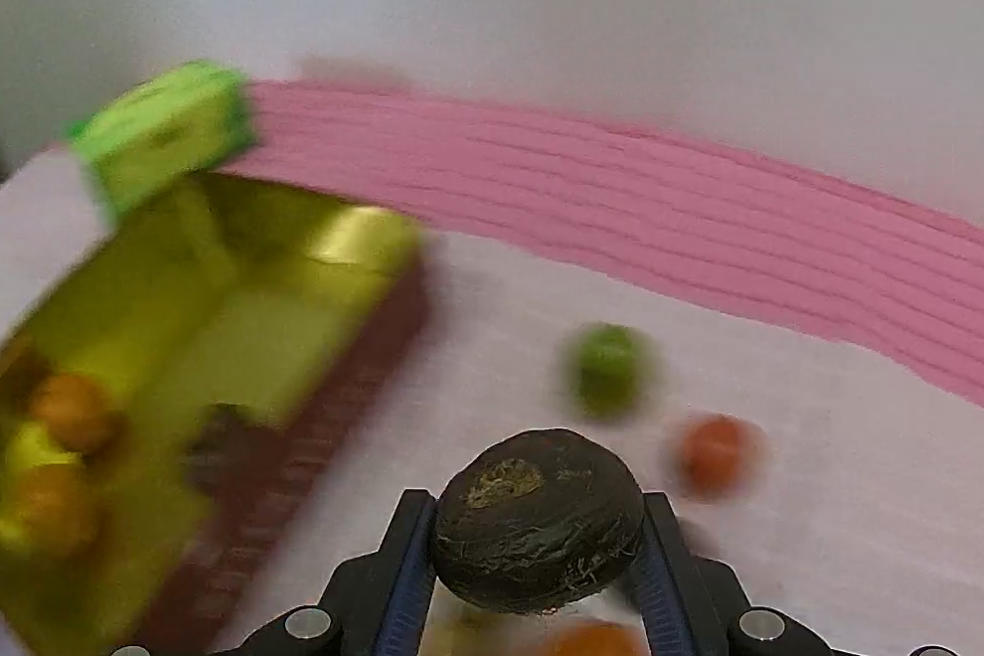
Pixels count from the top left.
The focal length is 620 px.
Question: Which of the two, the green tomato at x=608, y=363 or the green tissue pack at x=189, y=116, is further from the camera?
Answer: The green tissue pack

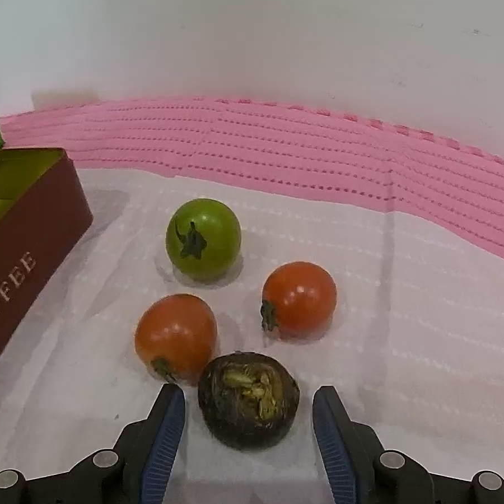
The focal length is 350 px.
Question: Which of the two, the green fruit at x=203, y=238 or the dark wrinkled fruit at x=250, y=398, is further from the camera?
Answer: The green fruit

